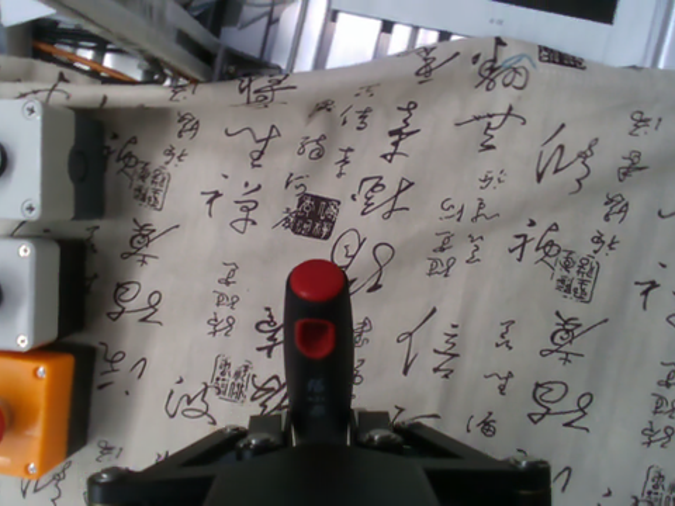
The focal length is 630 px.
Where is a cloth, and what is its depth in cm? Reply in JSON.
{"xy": [528, 187], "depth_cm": 42.4}
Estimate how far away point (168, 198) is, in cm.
45.6
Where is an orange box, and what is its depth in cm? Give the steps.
Pixel: (24, 380)
Edge pixels: (3, 473), (14, 353)
Size in pixels = sqrt((14 - 3)^2 + (473 - 353)^2) = 121 px
Physical size: about 8.0 cm
Depth = focal length * physical size / size in pixels = 630 * 8.0 / 121 = 41.7 cm
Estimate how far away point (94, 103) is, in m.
0.421
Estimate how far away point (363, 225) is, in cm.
43.7
